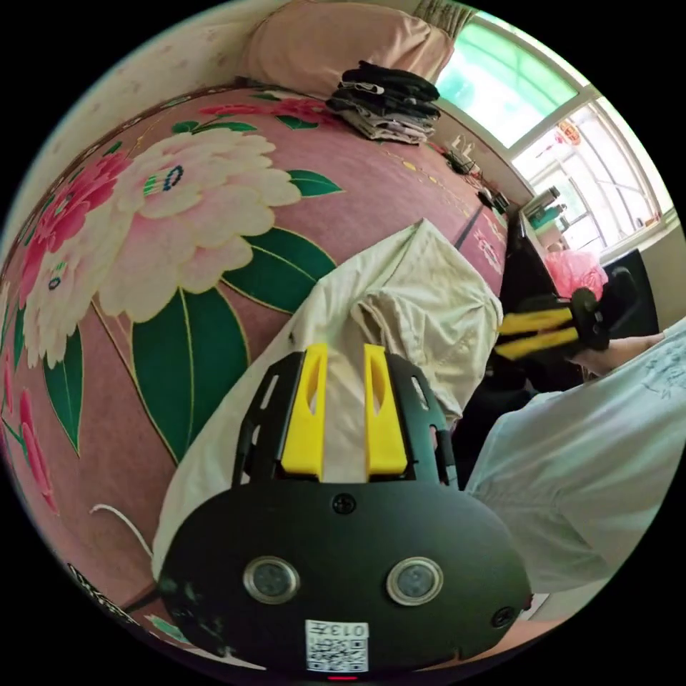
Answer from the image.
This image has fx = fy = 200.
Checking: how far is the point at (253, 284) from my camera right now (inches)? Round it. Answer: 9in.
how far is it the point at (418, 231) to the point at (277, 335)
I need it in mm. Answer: 307mm.
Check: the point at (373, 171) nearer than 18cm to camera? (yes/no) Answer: No.
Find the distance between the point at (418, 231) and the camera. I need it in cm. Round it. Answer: 32cm.
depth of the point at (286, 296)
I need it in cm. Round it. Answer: 24cm.
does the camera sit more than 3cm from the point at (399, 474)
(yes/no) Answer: Yes.
